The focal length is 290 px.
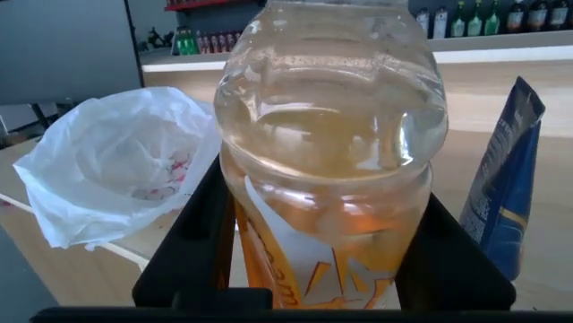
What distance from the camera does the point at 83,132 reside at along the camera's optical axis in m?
0.475

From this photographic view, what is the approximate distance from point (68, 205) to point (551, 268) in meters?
0.595

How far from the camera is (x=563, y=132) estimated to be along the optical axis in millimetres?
498

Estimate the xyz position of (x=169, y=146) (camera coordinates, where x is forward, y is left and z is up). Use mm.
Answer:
(634, 249, 33)

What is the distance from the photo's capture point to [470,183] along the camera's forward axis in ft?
1.596

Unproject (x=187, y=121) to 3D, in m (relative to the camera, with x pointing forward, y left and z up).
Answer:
(0.597, 0.198, 0.083)

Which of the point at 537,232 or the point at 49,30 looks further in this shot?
the point at 49,30

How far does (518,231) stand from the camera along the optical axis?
23.0 cm

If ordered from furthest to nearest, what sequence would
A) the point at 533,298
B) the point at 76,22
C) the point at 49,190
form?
the point at 76,22
the point at 49,190
the point at 533,298

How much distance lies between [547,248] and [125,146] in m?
0.675

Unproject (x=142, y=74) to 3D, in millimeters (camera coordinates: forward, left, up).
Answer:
(843, 410, 252)

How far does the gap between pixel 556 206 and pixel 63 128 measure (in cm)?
74.4

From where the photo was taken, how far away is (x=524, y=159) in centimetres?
20.2

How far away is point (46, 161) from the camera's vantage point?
41.7 centimetres

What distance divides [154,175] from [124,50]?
1.342ft

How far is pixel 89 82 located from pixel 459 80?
0.929 m

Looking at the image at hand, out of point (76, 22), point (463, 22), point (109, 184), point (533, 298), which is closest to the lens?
point (533, 298)

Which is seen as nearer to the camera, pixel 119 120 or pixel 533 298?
pixel 533 298

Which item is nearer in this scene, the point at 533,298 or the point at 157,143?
the point at 533,298

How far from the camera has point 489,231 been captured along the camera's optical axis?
237 mm

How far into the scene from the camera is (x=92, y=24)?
764mm

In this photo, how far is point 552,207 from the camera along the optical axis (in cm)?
42.2

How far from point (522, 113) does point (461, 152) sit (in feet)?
1.331
